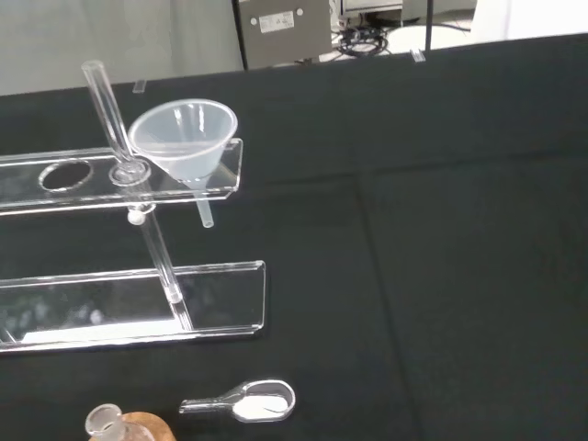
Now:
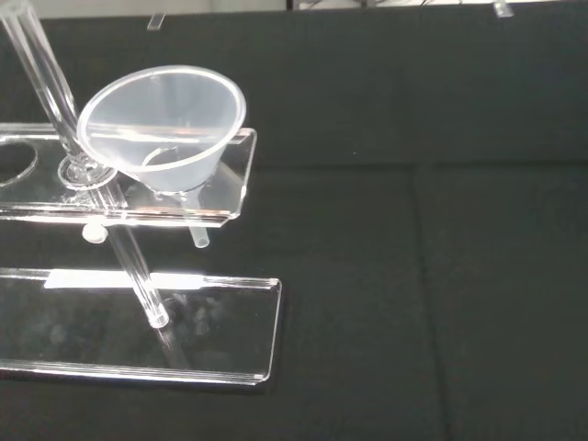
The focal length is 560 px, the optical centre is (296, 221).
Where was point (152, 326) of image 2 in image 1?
[170, 302]
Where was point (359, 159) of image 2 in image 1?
[315, 173]
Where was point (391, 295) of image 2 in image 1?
[348, 264]
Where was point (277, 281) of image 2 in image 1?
[261, 262]
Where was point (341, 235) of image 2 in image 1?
[306, 227]
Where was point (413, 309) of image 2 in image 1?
[365, 271]
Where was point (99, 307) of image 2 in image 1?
[126, 295]
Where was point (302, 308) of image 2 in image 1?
[282, 279]
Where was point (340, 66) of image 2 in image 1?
[293, 108]
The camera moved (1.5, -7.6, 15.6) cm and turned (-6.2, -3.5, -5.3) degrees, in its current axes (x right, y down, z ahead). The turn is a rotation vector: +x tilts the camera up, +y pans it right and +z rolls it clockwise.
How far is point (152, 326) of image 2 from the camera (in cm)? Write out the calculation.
Same point in image 1: (170, 302)
Lens distortion: small
With the camera's turn undone = (170, 302) rotated by (6.2, 3.5, 5.3) degrees = (202, 230)
Parallax in y = 230 - 326 = -96 px
Pixels from centre = 230 - 221 = 9 px
Depth = (focal length × move down - pixels from centre × move ahead) / parallax = (560 × (-7.6) - 9 × 15.6) / (-96) = (-4256 - 140.4) / (-96) = -4396.4 / (-96) = 45.8 cm
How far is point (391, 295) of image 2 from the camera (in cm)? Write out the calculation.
Same point in image 1: (348, 264)
Lens distortion: small
With the camera's turn undone = (348, 264) rotated by (6.2, 3.5, 5.3) degrees = (381, 210)
Parallax in y = 210 - 295 = -85 px
Pixels from centre = 210 - 221 = -11 px
Depth = (focal length × move down - pixels from centre × move ahead) / parallax = (560 × (-7.6) - (-11) × 15.6) / (-85) = (-4256 - (-171.6)) / (-85) = -4084.4 / (-85) = 48.1 cm
